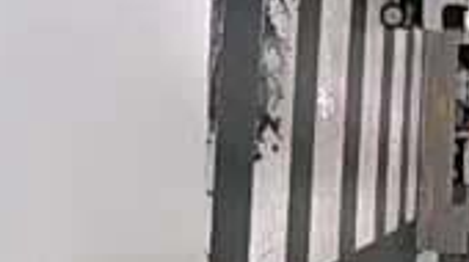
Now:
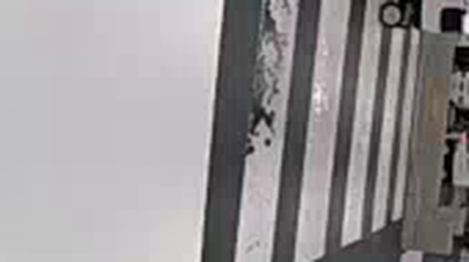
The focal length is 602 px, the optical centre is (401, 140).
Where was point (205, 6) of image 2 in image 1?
[194, 0]
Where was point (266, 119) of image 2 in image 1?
[272, 126]
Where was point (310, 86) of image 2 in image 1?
[315, 91]
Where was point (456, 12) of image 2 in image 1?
[458, 9]
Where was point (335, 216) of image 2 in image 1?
[347, 220]
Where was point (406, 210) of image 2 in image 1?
[419, 211]
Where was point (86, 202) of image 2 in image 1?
[78, 202]
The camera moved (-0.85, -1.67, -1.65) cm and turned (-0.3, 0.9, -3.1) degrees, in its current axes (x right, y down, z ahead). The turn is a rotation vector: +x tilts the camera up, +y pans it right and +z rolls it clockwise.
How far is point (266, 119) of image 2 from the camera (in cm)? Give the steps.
In image 1: (272, 126)
Lens distortion: small
With the camera's turn undone = (272, 126) rotated by (0.3, -0.9, 3.1) degrees = (263, 116)
Parallax in x = 263 - 266 = -3 px, too small to triangulate
Depth ≈ 263.6 cm
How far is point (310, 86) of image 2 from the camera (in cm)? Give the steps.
In image 1: (315, 91)
Lens distortion: small
With the camera's turn undone = (315, 91) rotated by (0.3, -0.9, 3.1) degrees = (308, 83)
Parallax in y = 83 - 86 = -3 px, too small to triangulate
Depth ≈ 317.0 cm
